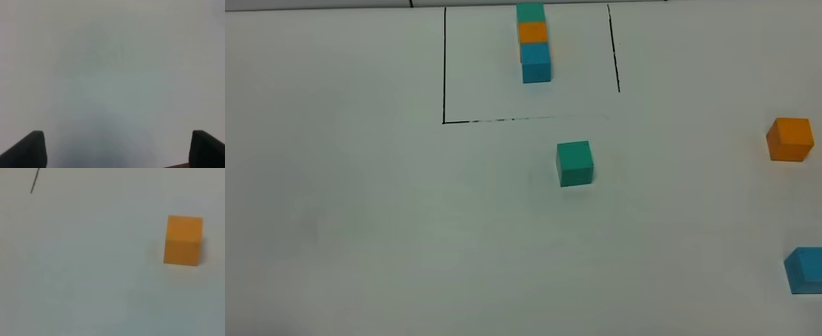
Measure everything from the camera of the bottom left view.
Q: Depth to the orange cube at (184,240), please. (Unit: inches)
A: 18.2
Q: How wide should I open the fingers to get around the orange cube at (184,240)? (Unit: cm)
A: 4.0
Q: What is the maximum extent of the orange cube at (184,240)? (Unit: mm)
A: 56
